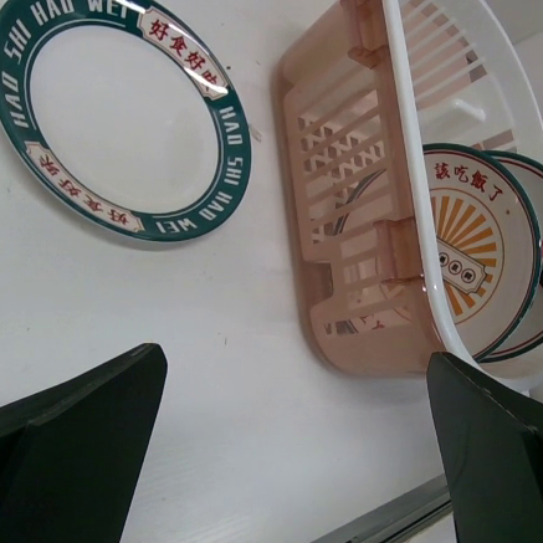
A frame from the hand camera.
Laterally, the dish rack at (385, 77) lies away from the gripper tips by 6cm right.
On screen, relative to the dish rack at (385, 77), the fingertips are lower.
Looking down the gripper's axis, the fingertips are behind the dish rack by 28cm.
